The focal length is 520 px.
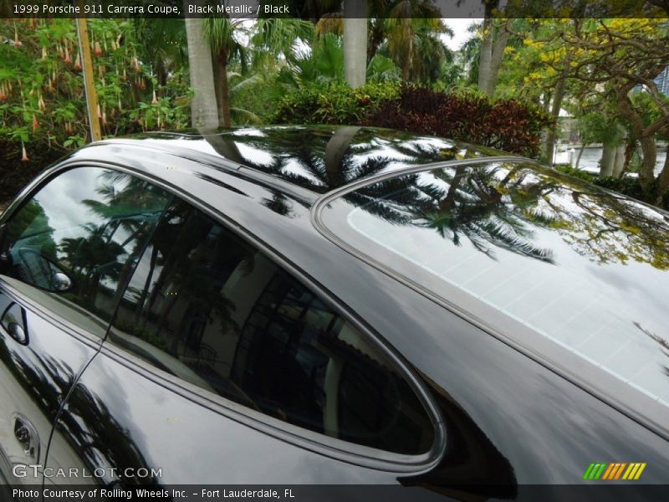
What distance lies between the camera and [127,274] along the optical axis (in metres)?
1.54

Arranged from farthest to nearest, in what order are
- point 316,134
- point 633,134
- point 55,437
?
point 633,134 → point 316,134 → point 55,437

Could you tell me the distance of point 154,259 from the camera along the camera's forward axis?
147 cm

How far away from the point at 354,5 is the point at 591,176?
1159 cm

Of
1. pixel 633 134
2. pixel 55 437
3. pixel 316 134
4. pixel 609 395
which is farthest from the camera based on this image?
pixel 633 134

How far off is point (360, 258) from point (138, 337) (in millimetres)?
686

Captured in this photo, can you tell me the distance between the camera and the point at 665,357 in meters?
1.07

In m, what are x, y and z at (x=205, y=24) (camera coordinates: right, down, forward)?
(-2.18, -3.82, 8.79)

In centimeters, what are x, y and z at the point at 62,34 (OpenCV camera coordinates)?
(-301, -239, 574)

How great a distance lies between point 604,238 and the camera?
1509 mm

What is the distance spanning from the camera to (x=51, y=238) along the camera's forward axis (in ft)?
6.56

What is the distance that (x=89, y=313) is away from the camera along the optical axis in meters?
1.61

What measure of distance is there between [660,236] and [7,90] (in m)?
6.80

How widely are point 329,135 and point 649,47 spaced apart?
27.1ft

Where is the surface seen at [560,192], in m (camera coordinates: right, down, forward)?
(0.79, -0.20, 1.81)

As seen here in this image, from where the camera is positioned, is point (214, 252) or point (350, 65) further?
point (350, 65)

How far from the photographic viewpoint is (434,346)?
985 millimetres

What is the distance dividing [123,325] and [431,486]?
38.5 inches

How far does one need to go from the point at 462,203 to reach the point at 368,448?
82 centimetres

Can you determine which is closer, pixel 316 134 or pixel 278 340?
pixel 278 340

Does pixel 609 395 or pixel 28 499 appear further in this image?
pixel 28 499

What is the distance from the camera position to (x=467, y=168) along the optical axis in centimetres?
180

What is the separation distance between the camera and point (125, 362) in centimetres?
138
